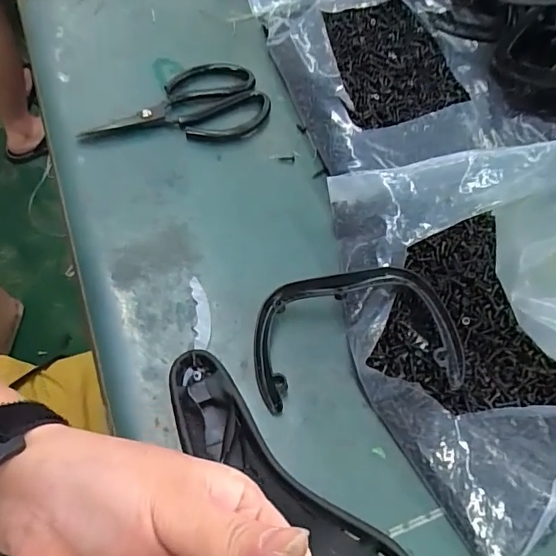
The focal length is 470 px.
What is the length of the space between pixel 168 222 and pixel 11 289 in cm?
92.9

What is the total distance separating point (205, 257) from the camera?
368 millimetres

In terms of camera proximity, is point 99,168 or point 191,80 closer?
point 99,168

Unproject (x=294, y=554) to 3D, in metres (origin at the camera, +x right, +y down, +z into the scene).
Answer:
(0.005, 0.088, 0.150)

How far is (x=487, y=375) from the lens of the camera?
32.4cm

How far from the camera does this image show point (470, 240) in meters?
0.369

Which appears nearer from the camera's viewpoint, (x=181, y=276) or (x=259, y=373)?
(x=259, y=373)

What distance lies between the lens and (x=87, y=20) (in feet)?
1.824

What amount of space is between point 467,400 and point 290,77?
0.322m

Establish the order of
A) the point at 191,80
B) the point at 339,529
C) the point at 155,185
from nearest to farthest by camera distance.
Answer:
the point at 339,529 < the point at 155,185 < the point at 191,80

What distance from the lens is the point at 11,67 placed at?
3.729 feet

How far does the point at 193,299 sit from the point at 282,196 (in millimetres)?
126

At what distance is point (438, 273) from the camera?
1.171 ft

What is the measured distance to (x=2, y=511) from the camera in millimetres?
180

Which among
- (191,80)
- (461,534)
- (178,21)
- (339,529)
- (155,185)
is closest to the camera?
(339,529)

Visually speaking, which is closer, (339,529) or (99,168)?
(339,529)

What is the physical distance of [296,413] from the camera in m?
0.316

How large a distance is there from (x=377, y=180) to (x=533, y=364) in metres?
0.166

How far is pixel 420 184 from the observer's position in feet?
1.167

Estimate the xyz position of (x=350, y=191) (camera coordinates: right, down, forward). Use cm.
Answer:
(5.5, -6.9, 38.0)

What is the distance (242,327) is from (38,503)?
192mm

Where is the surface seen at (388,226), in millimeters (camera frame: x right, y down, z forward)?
(78, -37, 347)

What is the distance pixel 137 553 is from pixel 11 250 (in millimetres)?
1194
